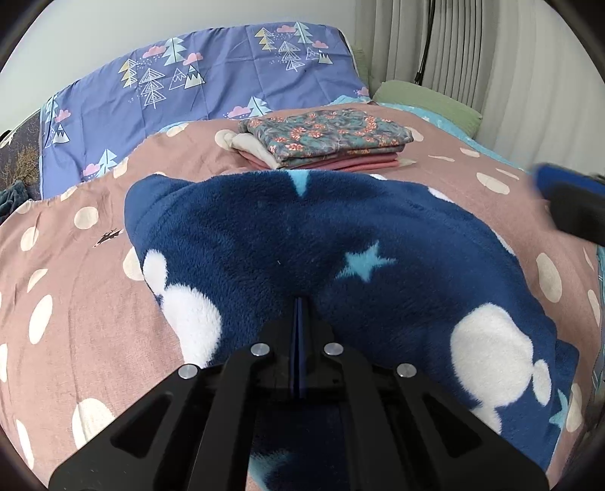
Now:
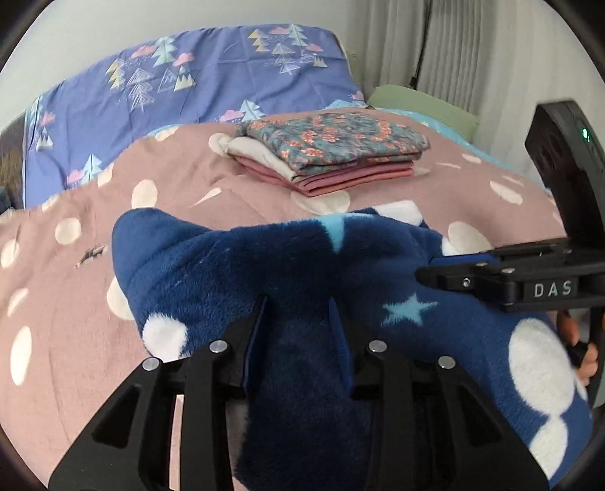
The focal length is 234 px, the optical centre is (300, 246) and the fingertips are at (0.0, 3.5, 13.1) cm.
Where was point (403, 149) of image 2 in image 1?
[382, 142]
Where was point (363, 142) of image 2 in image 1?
[344, 136]
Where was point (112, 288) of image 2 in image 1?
[127, 258]
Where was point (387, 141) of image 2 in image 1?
[368, 135]
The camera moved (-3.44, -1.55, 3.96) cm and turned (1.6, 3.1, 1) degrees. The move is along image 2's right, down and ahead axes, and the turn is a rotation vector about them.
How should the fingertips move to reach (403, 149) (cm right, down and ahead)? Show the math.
Match in image 1: (382, 142)
Lens distortion: too large to triangulate
Depth by eye ~ 26.1 cm
Right of the camera ~ 13.2 cm
Down from the camera ~ -12.5 cm
Offset = (right, down, depth) - fingertips = (13.2, -12.5, 26.1) - (0.0, 3.5, 13.1) = (13.2, -16.0, 13.0) cm
Is that point where the fingertips would close? no
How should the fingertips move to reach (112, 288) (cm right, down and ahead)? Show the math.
Match in image 1: (127, 258)
Lens distortion: too large to triangulate
Depth by eye ~ 15.6 cm
Right of the camera ~ -16.8 cm
Down from the camera ~ 3.7 cm
Offset = (right, down, depth) - fingertips = (-16.8, 3.7, 15.6) - (0.0, 3.5, 13.1) = (-16.8, 0.2, 2.5) cm
Is that point where the fingertips would close? no
